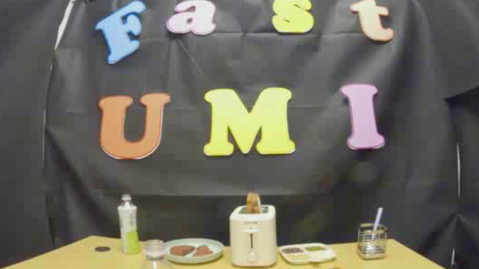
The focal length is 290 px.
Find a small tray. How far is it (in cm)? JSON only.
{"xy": [307, 253], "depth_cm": 83.3}
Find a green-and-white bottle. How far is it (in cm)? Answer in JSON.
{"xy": [129, 225], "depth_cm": 83.8}
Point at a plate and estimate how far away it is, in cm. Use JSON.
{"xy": [194, 250], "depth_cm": 86.8}
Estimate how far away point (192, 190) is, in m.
1.08
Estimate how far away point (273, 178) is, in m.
1.09
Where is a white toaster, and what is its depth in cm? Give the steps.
Location: (253, 236)
Endpoints: (230, 236), (275, 236)
Apparent size = 275 - 230 = 45 px
Physical size ~ 12.5 cm
Depth = focal length * physical size / apparent size = 290 * 12.5 / 45 = 80.6 cm
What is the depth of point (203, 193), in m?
1.08
